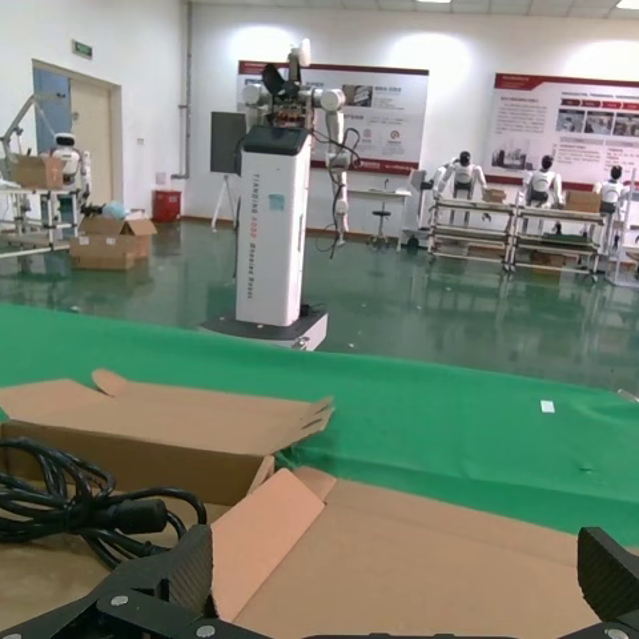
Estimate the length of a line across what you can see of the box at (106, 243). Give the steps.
Actual span ~ 74.1 cm
Edge pixels: (71, 241), (149, 247)
Span in the image = sqrt((149 - 71)**2 + (247 - 241)**2) = 78 px
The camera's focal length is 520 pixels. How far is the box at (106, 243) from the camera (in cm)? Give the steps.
Depth = focal length * actual span / span in the image = 520 * 74.1 / 78 = 494.0 cm
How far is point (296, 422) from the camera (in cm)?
57.6
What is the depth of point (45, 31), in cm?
522.9
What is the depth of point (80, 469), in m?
0.426
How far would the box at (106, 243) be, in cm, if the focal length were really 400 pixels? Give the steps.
Depth = focal length * actual span / span in the image = 400 * 74.1 / 78 = 380.0 cm
